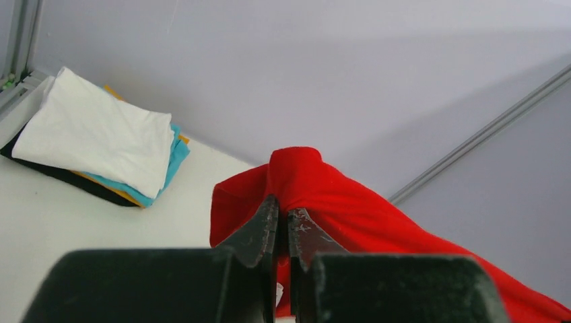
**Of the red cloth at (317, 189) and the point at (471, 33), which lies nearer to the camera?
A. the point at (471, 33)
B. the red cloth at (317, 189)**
B

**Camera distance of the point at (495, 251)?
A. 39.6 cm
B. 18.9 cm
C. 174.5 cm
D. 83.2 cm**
D

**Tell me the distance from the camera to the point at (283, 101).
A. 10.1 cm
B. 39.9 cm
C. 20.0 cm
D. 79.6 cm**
D

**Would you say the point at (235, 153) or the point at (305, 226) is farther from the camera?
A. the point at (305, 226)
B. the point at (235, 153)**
B

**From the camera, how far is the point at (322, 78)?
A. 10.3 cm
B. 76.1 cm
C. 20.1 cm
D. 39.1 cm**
B

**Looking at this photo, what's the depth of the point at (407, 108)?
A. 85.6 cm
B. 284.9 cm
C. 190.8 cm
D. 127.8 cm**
A

